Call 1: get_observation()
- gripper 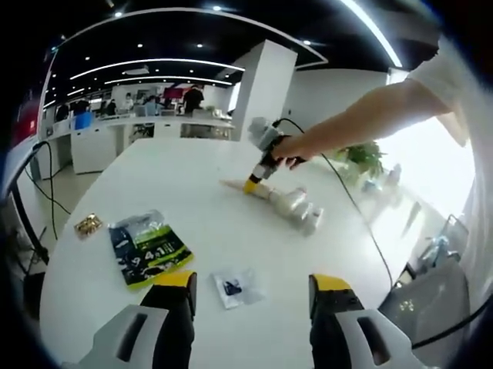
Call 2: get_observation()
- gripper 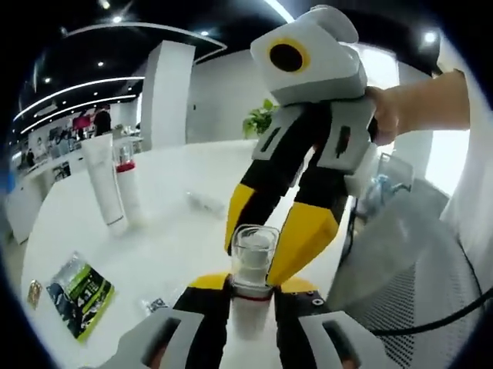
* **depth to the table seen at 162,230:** 26.7 centimeters
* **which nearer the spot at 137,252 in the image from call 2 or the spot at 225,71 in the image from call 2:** the spot at 137,252 in the image from call 2
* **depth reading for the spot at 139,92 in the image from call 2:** 328.9 centimeters
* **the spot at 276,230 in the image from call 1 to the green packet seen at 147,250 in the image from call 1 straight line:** 24.9 centimeters
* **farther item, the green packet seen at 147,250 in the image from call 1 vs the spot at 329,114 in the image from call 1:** the spot at 329,114 in the image from call 1
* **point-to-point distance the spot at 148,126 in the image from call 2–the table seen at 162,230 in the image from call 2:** 260.8 centimeters
